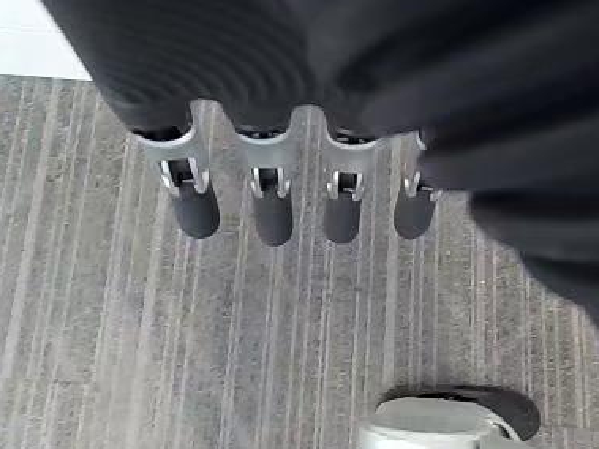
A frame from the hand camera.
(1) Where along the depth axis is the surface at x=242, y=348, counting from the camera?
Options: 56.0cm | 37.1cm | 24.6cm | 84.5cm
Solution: 56.0cm
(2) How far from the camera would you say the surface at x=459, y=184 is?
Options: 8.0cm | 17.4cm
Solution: 8.0cm
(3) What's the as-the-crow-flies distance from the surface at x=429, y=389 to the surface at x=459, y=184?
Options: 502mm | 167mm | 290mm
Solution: 502mm
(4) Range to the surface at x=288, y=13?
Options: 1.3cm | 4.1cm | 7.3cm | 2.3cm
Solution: 7.3cm
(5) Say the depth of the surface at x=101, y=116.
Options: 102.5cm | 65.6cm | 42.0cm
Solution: 65.6cm
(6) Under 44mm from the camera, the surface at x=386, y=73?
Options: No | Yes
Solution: No
